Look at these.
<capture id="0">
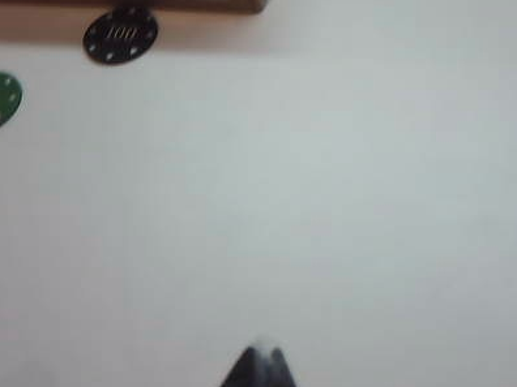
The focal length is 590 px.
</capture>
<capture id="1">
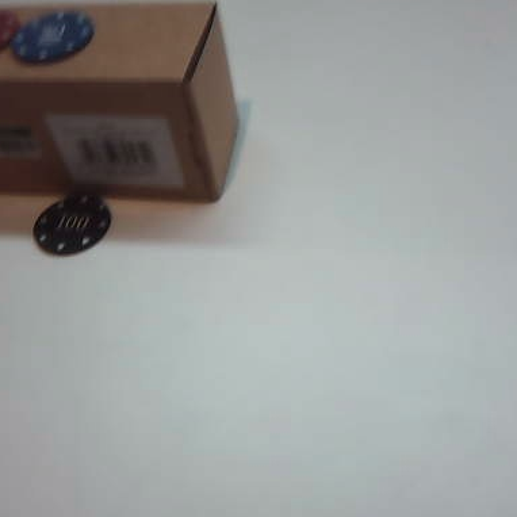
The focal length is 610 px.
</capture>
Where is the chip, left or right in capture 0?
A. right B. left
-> B
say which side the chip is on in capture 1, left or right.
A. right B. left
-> B
